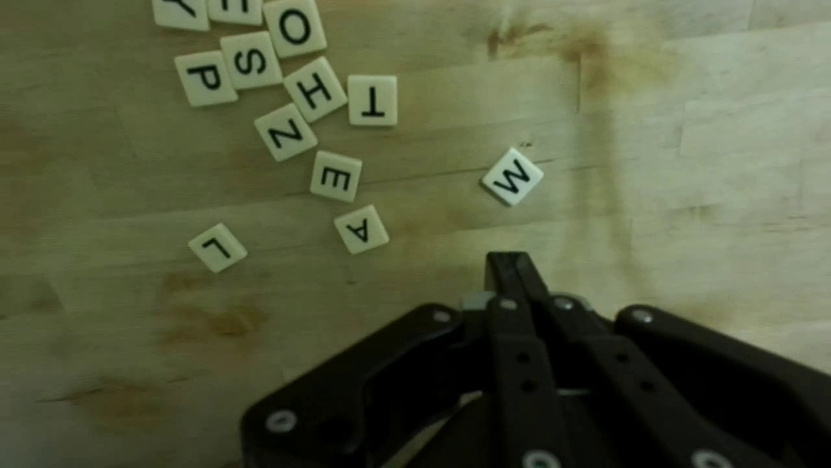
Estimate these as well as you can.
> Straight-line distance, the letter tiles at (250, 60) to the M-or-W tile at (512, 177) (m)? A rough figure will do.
0.11
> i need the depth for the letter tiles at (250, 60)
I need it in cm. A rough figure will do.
18
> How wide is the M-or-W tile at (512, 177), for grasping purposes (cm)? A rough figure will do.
2
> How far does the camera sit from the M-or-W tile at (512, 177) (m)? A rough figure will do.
0.20
